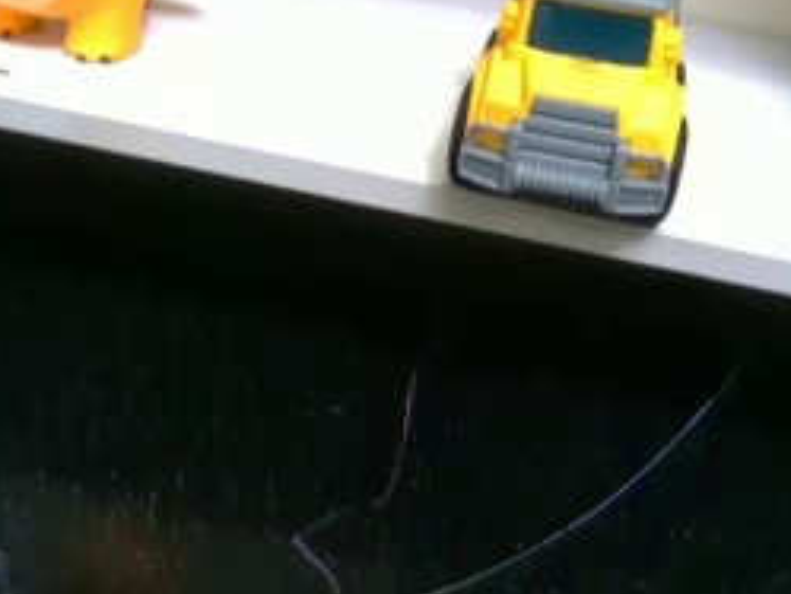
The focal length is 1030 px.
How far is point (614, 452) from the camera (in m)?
0.356
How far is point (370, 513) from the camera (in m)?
0.319
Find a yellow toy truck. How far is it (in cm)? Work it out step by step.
Pixel: (570, 125)
Endpoints: (495, 37), (685, 76)
Apparent span = sqrt((685 - 495)^2 + (76 - 37)^2) = 194 px
Real span: about 5.2 cm
Distance = focal length * real span / apparent span = 1030 * 5.2 / 194 = 27.6 cm
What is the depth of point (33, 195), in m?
0.450
